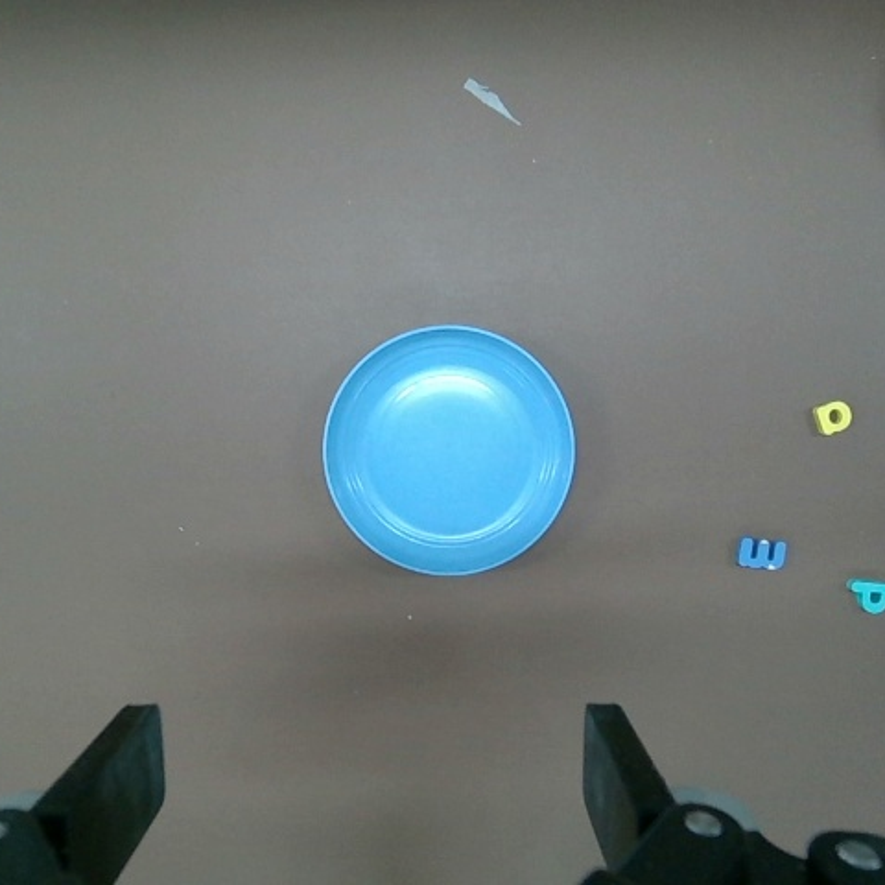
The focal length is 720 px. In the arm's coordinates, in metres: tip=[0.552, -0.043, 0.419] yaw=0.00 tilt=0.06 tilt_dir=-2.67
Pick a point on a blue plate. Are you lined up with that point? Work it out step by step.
Blue plate: at (452, 450)
Where the gripper would land: (436, 467)
Error right in the image ≈ 0.013 m
Error up in the image ≈ 0.013 m
Image right, in the arm's axes = (cos(yaw), sin(yaw)) = (cos(0.00), sin(0.00)) = (1.000, 0.000)
Image up, in the arm's axes = (-sin(yaw), cos(yaw)) = (0.000, 1.000)
Move = error right · image right + error up · image up = 0.013 · (1.000, 0.000) + 0.013 · (0.000, 1.000) = (0.013, 0.013) m
New position = tip + move = (0.552, -0.043) + (0.013, 0.013) = (0.565, -0.030) m
Distance to move = √(0.013² + 0.013²) = 0.018 m
Lined up (within 0.02 m)? 0.018 < 0.02, so yes
